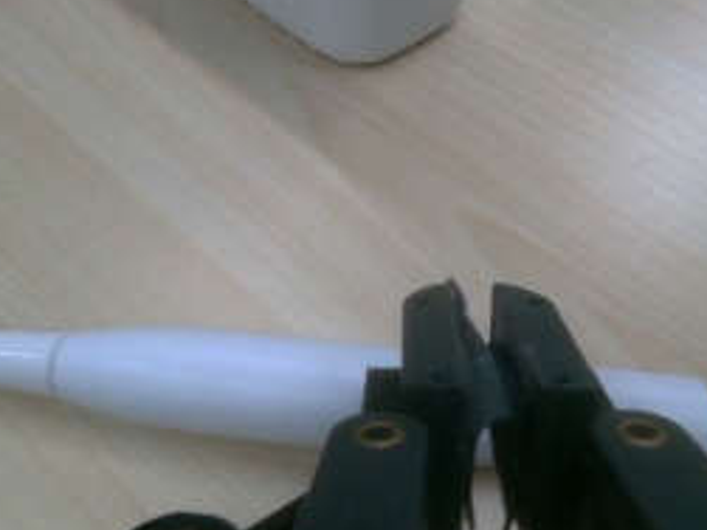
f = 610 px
[request] How far away from the viewer does the spot at pixel (91, 80) sit? I need it in cm. Round it. Write numbers in words.
[reply] twenty-three centimetres
[request] How much distance separates the camera from the toothbrush near (201, 379)? I need it in cm. Round it. Write numbers in words.
[reply] fourteen centimetres
[request] Pick the nearer of the spot at pixel (153, 54) and the spot at pixel (280, 396).
[reply] the spot at pixel (280, 396)
[request] i need the depth for the spot at pixel (697, 215)
I need it in cm. Round it. Write numbers in words.
[reply] twenty centimetres
[request] What is the depth value of the spot at pixel (457, 198)? I need it in cm. Round it. Write numbers in words.
[reply] twenty centimetres
[request] The spot at pixel (685, 460) vs the spot at pixel (604, 162): is the first one farther from the camera? (yes/no)
[reply] no
